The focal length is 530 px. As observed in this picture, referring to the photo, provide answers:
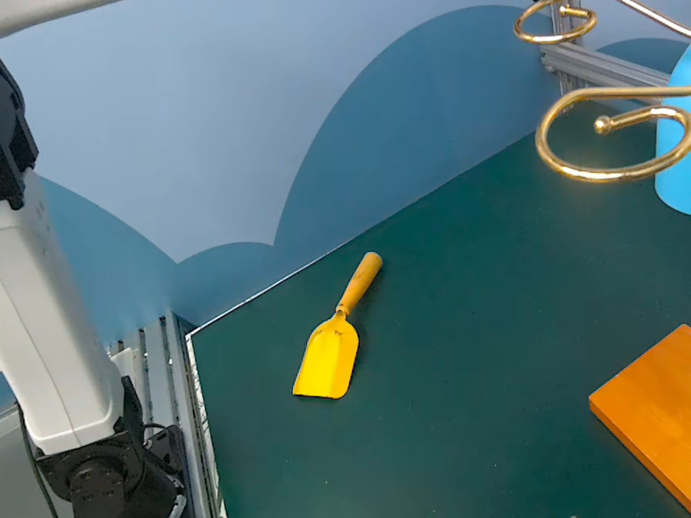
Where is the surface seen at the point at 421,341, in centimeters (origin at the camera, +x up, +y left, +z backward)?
(-8.9, -9.2, -60.8)

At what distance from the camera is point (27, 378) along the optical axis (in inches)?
17.16

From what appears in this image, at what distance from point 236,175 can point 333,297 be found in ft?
0.690

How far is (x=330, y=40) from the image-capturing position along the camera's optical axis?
747 millimetres

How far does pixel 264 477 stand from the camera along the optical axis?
0.563 meters

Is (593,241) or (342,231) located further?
(342,231)

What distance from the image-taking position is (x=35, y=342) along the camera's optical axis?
16.71 inches

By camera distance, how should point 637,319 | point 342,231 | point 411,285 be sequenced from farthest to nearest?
point 342,231
point 411,285
point 637,319

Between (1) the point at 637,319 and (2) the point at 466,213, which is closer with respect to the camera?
(1) the point at 637,319

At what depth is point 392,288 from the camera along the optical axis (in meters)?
0.700

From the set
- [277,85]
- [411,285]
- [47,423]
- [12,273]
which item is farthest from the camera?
[277,85]

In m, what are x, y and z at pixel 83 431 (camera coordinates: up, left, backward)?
(-0.128, 0.200, -0.465)

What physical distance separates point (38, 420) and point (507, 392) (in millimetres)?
393

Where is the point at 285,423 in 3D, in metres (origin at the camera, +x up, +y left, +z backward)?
(-0.170, 0.061, -0.603)

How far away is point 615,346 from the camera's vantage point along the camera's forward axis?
0.486 meters

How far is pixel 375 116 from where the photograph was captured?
0.810 meters

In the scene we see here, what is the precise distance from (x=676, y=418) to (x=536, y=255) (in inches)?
10.80

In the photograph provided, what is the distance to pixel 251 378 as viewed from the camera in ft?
2.231

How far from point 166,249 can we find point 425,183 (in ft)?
1.313

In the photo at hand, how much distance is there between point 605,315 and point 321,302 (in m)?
0.375

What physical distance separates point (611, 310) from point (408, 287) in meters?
0.261

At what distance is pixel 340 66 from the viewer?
0.766 m

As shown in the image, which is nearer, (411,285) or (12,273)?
(12,273)
